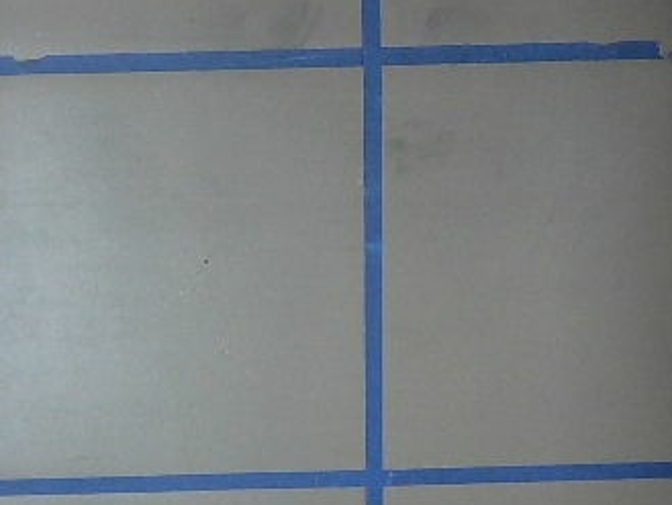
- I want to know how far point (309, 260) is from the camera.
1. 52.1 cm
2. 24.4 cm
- 1
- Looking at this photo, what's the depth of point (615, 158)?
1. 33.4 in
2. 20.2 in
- 2
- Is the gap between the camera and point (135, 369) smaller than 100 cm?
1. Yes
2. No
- 1
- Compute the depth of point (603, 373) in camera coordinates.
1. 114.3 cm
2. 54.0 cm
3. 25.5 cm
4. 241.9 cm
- 2
